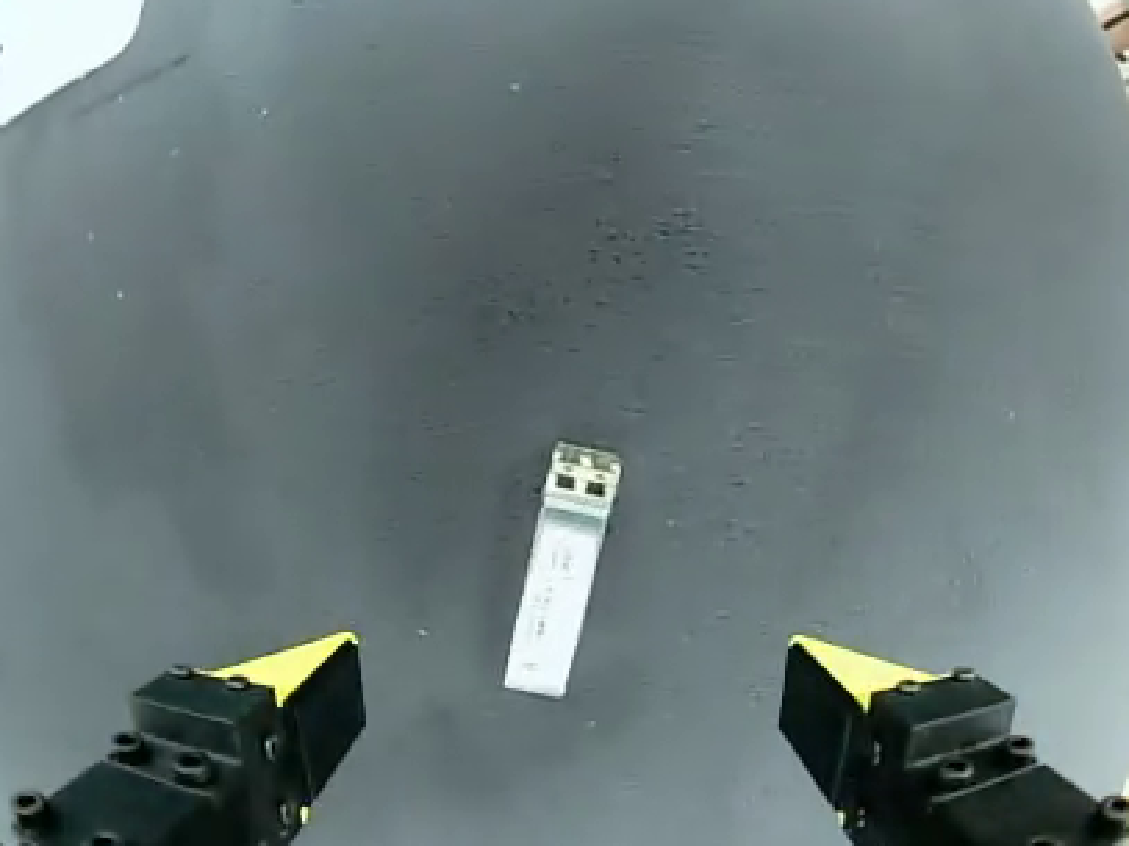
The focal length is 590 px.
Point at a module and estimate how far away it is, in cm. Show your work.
Pixel: (558, 575)
Endpoints: (527, 562), (594, 579)
Apparent span = √((594 − 527)² + (579 − 562)²) = 69 px
Actual span ≈ 1.4 cm
Depth = focal length × actual span ÷ apparent span = 590 × 1.4 ÷ 69 = 12.0 cm
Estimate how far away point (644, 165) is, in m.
0.117
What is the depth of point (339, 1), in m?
0.113
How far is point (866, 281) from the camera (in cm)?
11.8
